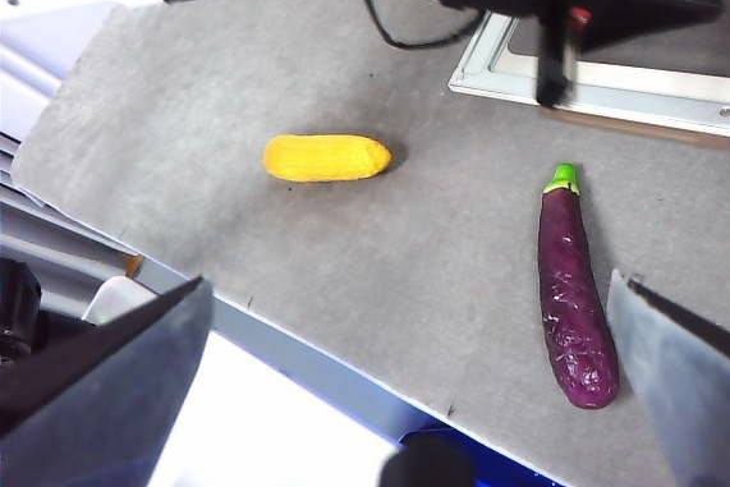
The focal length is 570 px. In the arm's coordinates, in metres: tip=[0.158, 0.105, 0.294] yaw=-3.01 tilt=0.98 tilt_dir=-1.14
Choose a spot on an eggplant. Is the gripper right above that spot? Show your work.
Eggplant: at (578, 336)
Spot straight below the gripper: (607, 455)
Gap right in the picture ≈ -0.001 m
Gap up in the picture ≈ 0.061 m
Picture right, in the arm's axes = (cos(yaw), sin(yaw)) = (cos(-3.01), sin(-3.01)) = (-0.991, -0.131)
Picture up, in the arm's axes = (-sin(yaw), cos(yaw)) = (0.131, -0.991)
Move = gap right × picture right + gap up × picture up = -0.001 × (-0.991, -0.131) + 0.061 × (0.131, -0.991) = (0.009, -0.060) m
Target = tip + move = (0.158, 0.105) + (0.009, -0.060) = (0.167, 0.045) m
Distance to move = √(0.009² + (-0.060)²) = 0.061 m
Lined up (within 0.02 m)? 0.061 ≥ 0.02, so no
